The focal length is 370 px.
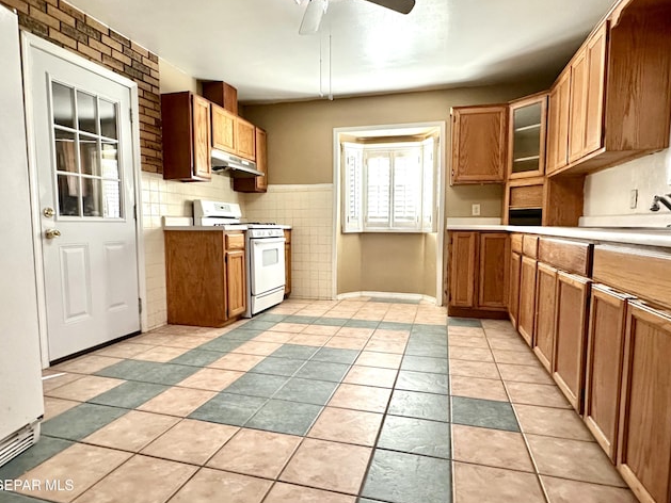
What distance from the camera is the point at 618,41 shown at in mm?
2188

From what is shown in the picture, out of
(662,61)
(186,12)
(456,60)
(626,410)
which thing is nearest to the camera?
(626,410)

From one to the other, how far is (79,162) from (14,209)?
4.69ft

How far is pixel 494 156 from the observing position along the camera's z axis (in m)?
3.84

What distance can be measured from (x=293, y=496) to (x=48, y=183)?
2464 millimetres

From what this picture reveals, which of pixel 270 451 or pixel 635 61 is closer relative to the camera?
pixel 270 451

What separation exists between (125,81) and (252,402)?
2.75 metres

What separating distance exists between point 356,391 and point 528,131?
3.09 meters

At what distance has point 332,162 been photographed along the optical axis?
4.61 metres

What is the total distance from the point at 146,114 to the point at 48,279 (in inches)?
64.3

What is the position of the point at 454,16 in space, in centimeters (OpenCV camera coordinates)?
(87, -171, 270)

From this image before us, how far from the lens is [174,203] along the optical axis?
3574 millimetres

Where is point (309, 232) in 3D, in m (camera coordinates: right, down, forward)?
(-0.33, -0.24, 4.72)

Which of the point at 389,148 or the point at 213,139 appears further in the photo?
the point at 389,148

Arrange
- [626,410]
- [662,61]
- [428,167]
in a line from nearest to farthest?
[626,410], [662,61], [428,167]

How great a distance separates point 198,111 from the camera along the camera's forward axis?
3.42m

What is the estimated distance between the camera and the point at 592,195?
10.2 feet

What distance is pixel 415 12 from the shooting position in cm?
263

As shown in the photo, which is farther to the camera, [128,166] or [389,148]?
[389,148]

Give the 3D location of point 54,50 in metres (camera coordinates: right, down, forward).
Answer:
(-1.85, -1.33, 2.42)

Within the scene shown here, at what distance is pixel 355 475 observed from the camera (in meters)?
1.36

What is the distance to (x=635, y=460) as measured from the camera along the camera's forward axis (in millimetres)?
1200

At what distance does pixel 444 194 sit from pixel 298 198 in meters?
1.80
